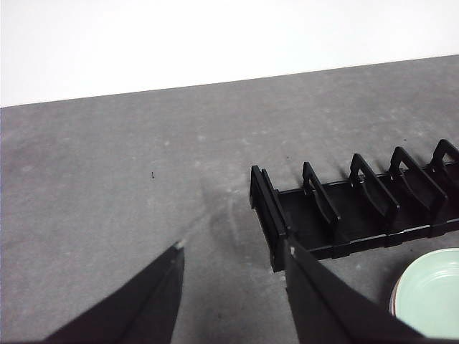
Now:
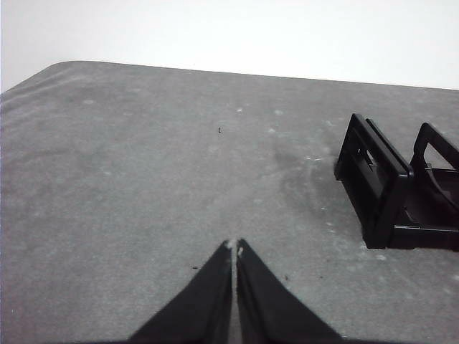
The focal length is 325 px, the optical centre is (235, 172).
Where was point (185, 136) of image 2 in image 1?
[124, 191]
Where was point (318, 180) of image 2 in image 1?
[238, 214]
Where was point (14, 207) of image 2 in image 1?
[5, 309]
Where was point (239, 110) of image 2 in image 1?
[167, 143]
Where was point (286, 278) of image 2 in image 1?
[219, 316]
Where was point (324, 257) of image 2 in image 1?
[244, 290]
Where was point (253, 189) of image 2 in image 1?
[188, 238]
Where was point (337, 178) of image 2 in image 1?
[252, 207]
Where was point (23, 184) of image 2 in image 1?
[3, 284]
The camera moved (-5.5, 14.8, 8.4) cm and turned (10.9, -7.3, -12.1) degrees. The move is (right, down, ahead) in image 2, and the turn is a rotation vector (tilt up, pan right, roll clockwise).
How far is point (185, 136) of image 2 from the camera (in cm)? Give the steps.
Same point in image 1: (124, 191)
Lens distortion: small
Corrected for the turn = (124, 191) rotated by (-10.9, 7.3, 12.1) degrees = (158, 233)
Parallax in y = 233 − 136 = 97 px
Pixels from centre = 233 − 172 = 61 px
Depth = (focal length × move down − pixels from centre × move ahead) / parallax = (325 × 14.8 − 61 × 8.4) / 97 = (4810 − 512.4) / 97 = 4297.6 / 97 = 44.3 cm
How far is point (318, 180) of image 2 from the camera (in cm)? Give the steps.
Same point in image 1: (238, 214)
Lens distortion: small
Corrected for the turn = (238, 214) rotated by (-10.9, 7.3, 12.1) degrees = (264, 284)
Parallax in y = 284 − 180 = 104 px
Pixels from centre = 284 − 172 = 112 px
Depth = (focal length × move down − pixels from centre × move ahead) / parallax = (325 × 14.8 − 112 × 8.4) / 104 = (4810 − 940.8) / 104 = 3869.2 / 104 = 37.2 cm
